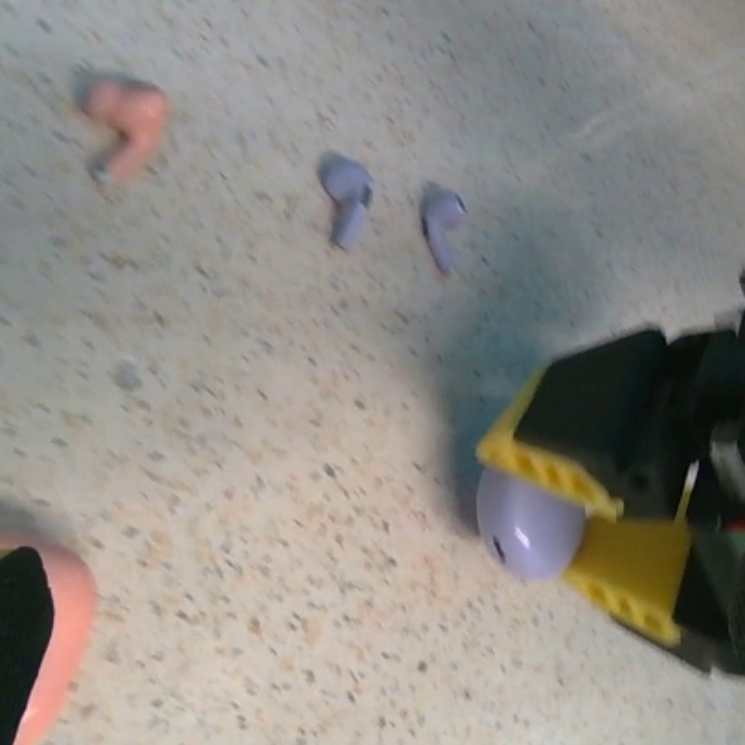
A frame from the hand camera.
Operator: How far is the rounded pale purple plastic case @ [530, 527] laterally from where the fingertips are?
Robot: Looks like 1.8 inches right.
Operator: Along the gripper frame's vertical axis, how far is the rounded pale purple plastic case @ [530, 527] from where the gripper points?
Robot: The TCP, moving up or down in the gripper's own frame to center on the rounded pale purple plastic case @ [530, 527], needs to go 3.7 inches down.
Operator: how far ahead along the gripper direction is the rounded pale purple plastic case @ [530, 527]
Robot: The rounded pale purple plastic case @ [530, 527] is 4.5 inches ahead.
